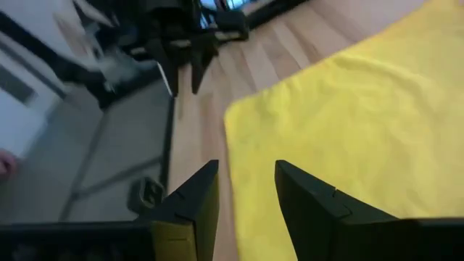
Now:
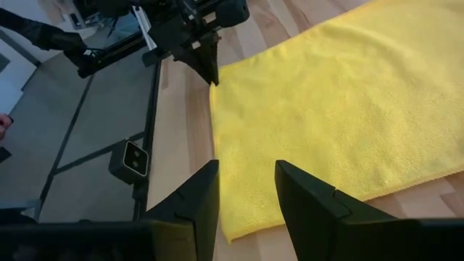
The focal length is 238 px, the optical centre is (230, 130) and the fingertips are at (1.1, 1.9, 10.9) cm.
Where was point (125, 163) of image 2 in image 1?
[142, 198]
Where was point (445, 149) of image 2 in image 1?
out of view
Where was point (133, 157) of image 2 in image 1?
[149, 192]
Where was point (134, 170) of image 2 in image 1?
[150, 204]
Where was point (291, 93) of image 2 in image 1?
[306, 126]
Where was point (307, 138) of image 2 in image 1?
[325, 173]
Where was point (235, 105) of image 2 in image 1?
[251, 138]
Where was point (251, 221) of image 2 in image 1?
out of view
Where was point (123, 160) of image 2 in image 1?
[141, 196]
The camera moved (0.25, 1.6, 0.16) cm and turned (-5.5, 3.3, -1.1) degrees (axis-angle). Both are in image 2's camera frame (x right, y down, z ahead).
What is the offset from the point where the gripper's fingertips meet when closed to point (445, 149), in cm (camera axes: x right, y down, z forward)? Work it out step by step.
Same point in image 1: out of view, so can't triangulate
Estimated depth ≈ 21.8 cm
Right of the camera ≈ 20.0 cm
Down from the camera ≈ 1.8 cm
From the fingertips = (right, down, depth) - fingertips = (20.0, 1.8, 21.8) - (1.1, 1.9, 10.9) = (18.9, -0.1, 10.9) cm
Between the fingers? no
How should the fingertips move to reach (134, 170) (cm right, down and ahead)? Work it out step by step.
Same point in image 1: (150, 204)
Lens distortion: small
With the camera's turn undone = (150, 204) rotated by (5.5, -3.3, 1.1) degrees = (135, 179)
Shift in y = 179 - 170 = 9 px, too small to triangulate
Estimated depth ≈ 32.0 cm
Right of the camera = (x - centre x) · depth / focal length = (134 - 230) · 32.0 / 238 = -12.9 cm
Down from the camera = (y - centre y) · depth / focal length = (170 - 130) · 32.0 / 238 = 5.4 cm
From the fingertips = (right, down, depth) - fingertips = (-12.9, 5.4, 32.0) - (1.1, 1.9, 10.9) = (-14.0, 3.5, 21.1) cm
Between the fingers? no
